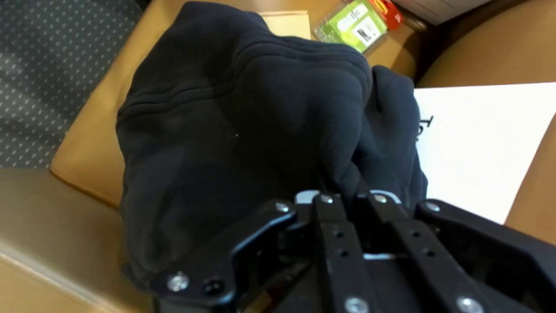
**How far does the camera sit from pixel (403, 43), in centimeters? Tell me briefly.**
From where the picture was taken, pixel (403, 43) is about 61 centimeters away.

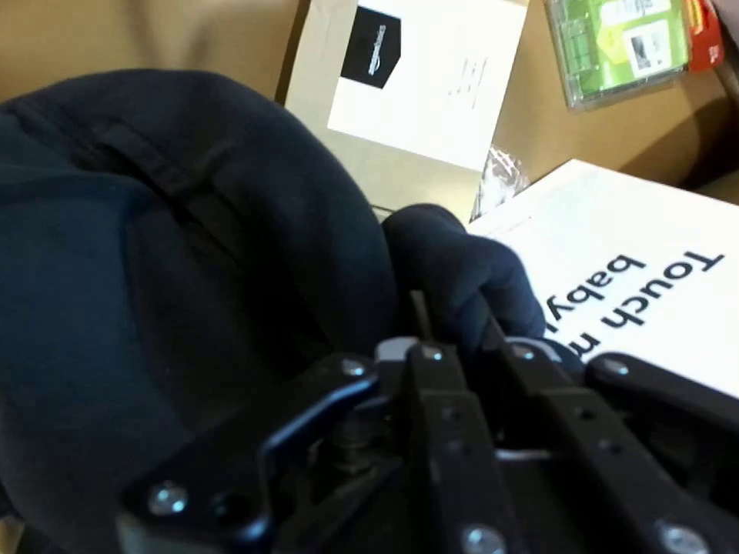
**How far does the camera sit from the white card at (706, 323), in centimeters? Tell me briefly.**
From where the picture was taken, the white card at (706, 323) is about 31 centimeters away.

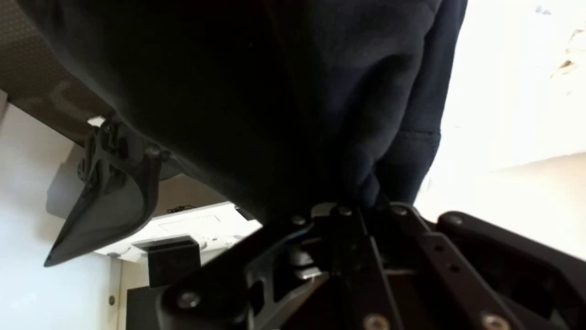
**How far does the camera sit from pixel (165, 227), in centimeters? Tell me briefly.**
From where the picture was taken, pixel (165, 227) is about 183 centimeters away.

